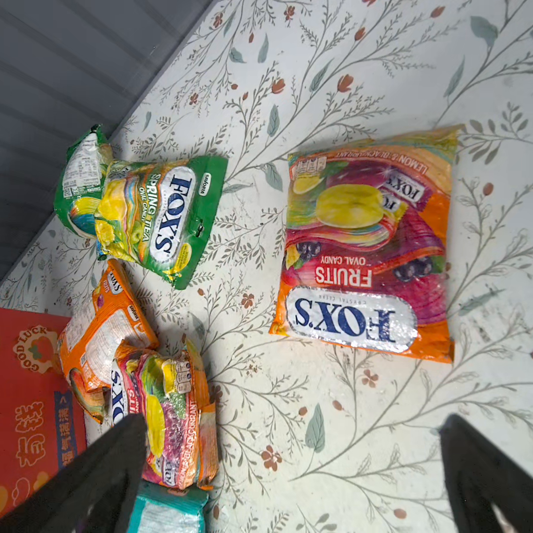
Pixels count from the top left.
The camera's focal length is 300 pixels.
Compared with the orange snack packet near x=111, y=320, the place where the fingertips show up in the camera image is lower.
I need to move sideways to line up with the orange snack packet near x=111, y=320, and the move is 21.6 centimeters left.
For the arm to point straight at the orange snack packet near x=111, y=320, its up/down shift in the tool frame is 12.4 centimeters down.
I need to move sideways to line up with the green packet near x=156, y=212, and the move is 14.8 centimeters left.
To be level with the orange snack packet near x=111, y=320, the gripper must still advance 21.7 centimeters.
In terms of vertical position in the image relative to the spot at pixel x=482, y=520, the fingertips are further up.
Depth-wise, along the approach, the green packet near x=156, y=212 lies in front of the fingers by 23.7 centimeters.
